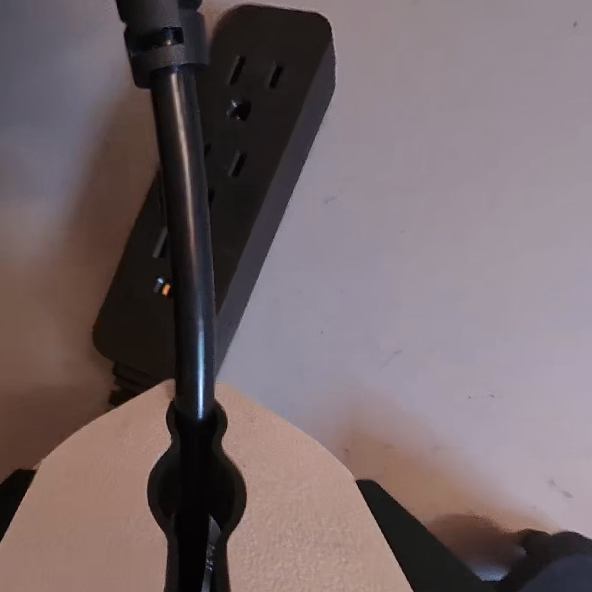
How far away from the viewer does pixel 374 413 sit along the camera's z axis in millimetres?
173

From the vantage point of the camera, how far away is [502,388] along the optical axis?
0.570 feet

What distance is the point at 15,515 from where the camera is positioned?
0.073 m

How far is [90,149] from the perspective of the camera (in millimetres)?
208

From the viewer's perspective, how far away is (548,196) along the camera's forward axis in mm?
192

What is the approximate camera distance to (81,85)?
0.711 feet

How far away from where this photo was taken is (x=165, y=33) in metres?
0.102
